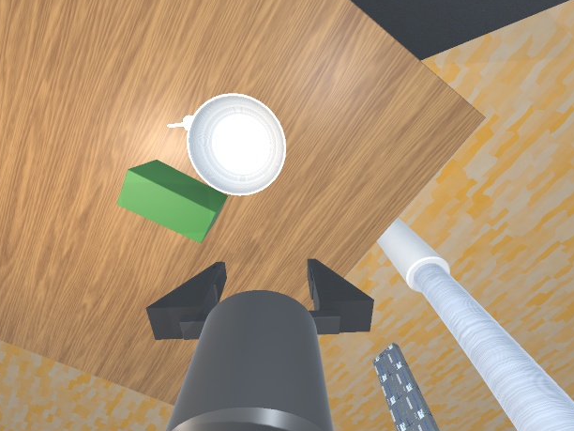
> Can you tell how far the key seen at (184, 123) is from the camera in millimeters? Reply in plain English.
The key seen at (184, 123) sits about 416 mm away.
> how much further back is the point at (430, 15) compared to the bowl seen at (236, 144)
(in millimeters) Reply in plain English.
Roughly 204 mm.
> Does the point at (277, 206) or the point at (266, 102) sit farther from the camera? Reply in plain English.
The point at (277, 206) sits farther back.
